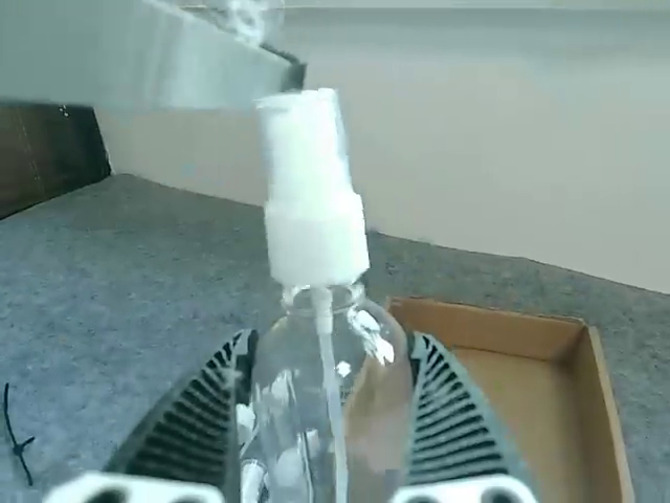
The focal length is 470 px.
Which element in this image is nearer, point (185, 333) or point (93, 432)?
point (93, 432)

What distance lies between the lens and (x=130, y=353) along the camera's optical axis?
0.395 metres

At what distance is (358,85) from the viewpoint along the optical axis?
0.490m

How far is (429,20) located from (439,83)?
0.055m

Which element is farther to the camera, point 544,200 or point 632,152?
point 544,200

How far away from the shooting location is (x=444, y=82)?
0.446 m

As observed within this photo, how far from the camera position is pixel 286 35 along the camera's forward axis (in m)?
0.503

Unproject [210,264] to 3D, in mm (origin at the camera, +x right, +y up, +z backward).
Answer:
(-147, -14, -510)

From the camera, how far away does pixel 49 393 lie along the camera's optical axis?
1.179 ft

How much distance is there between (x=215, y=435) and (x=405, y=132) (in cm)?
43.7

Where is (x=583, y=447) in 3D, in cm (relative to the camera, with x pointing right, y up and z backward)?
(14.6, -12.1, -29.4)

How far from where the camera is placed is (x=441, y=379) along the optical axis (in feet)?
0.336

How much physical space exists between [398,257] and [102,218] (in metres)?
0.397

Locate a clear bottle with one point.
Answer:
[324,410]

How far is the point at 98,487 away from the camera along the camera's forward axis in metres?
0.070

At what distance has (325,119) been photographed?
0.094 metres

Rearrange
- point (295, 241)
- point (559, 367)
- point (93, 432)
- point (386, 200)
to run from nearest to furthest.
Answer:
point (295, 241), point (93, 432), point (559, 367), point (386, 200)

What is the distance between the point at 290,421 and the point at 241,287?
37.3cm
